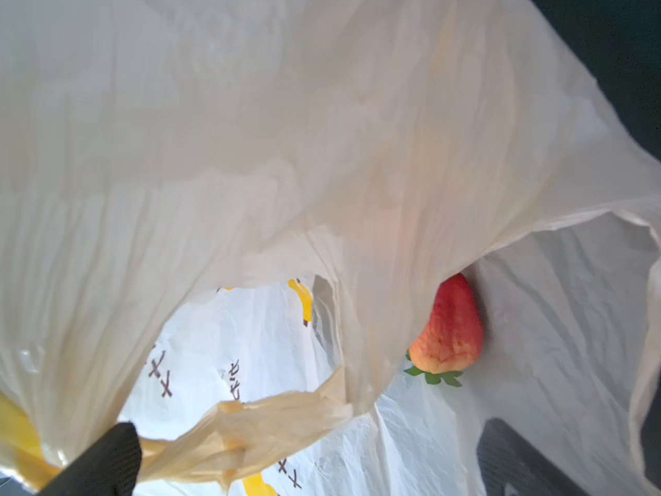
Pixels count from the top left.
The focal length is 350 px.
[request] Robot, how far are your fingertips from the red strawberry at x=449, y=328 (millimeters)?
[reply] 170 millimeters
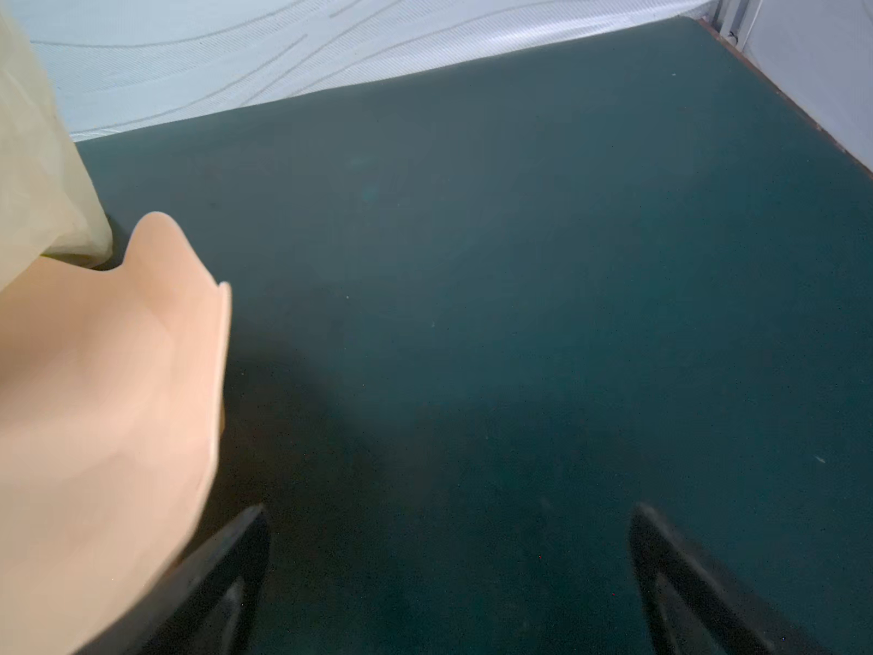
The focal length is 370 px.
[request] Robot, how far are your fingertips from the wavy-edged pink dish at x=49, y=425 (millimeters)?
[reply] 224 millimeters
